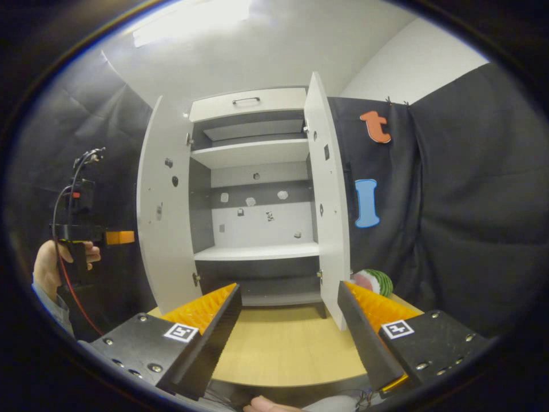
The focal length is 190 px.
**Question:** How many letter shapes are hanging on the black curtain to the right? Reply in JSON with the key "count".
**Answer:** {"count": 2}

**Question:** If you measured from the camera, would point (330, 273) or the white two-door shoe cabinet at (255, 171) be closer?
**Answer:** Point (330, 273).

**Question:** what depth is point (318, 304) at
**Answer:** Roughly 72.0 centimetres.

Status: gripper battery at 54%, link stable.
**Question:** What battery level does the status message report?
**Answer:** 54%

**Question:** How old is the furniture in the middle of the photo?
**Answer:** The photo doesn't show how old it is, so I can't tell.

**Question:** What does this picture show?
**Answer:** An open white cabinet with empty shelves stands on a light wooden surface in front of black-tipped orange gripper fingers, with black curtains on either side.

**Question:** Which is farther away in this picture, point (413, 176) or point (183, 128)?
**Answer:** Point (413, 176).

